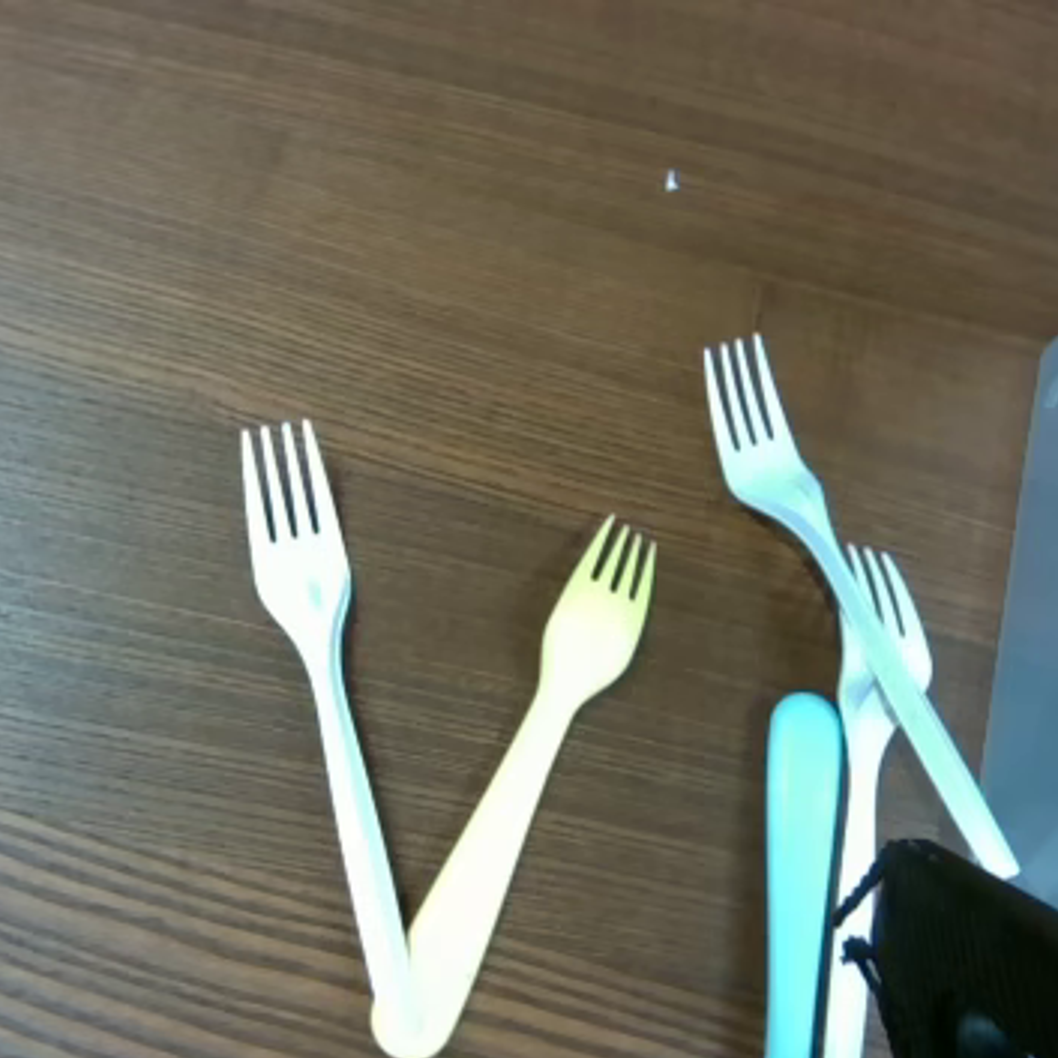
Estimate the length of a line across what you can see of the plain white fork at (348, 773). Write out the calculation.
True size ≈ 16.5 cm
Endpoints: (268, 430), (407, 1019)
Apparent size = √((407 − 268)² + (1019 − 430)²) = 605 px
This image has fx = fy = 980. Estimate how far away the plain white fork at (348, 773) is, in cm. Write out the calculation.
Depth = focal length × true size ÷ apparent size = 980 × 16.5 ÷ 605 = 26.7 cm
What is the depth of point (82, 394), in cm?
28.3
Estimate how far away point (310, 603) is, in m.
0.271
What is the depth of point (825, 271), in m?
0.325
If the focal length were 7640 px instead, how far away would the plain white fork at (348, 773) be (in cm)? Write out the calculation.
Depth = focal length × true size ÷ apparent size = 7640 × 16.5 ÷ 605 = 208.4 cm
